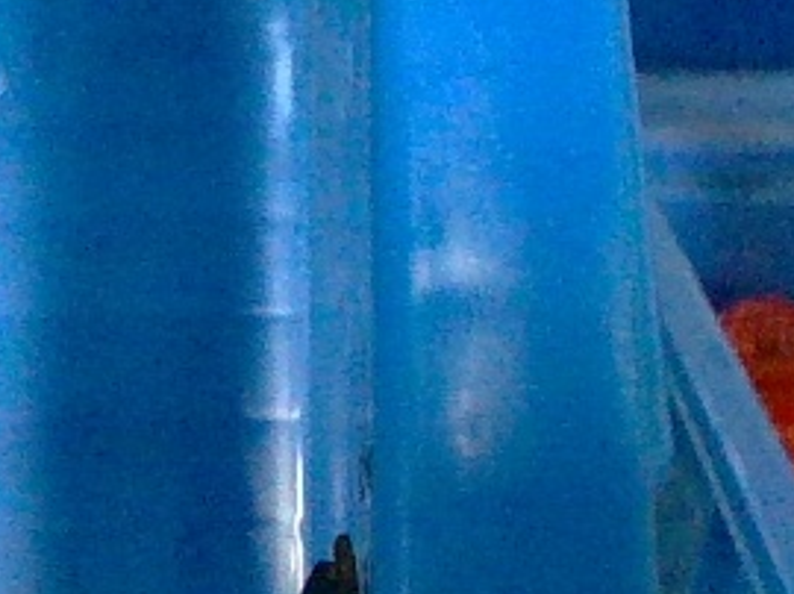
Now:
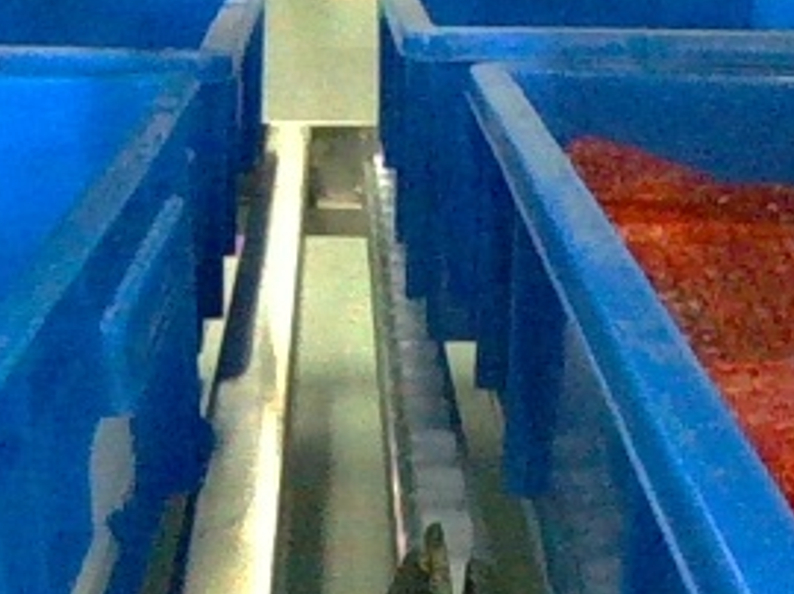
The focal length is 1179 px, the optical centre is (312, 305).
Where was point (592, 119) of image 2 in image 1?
[752, 251]
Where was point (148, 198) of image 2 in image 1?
out of view
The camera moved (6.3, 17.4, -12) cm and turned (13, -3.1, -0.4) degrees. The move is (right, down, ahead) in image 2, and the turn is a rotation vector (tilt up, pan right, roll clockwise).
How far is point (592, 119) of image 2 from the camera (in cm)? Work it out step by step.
Match in image 1: (752, 251)
Lens distortion: small
Without the rotation = (752, 251) rotated by (-13, 3.1, 0.4) degrees = (834, 526)
Shift in y = 526 − 119 = 407 px
Pixels from centre = 526 − 305 = 221 px
Depth = (focal length × move down − pixels from centre × move ahead) ÷ shift = (1179 × 17.4 − 221 × (-12)) ÷ 407 = (20514.6 − (-2652)) ÷ 407 = 23166.6 ÷ 407 = 56.9 cm
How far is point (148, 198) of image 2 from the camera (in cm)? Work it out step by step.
Match in image 1: out of view, so can't triangulate
Depth by eye ≈ 36.1 cm
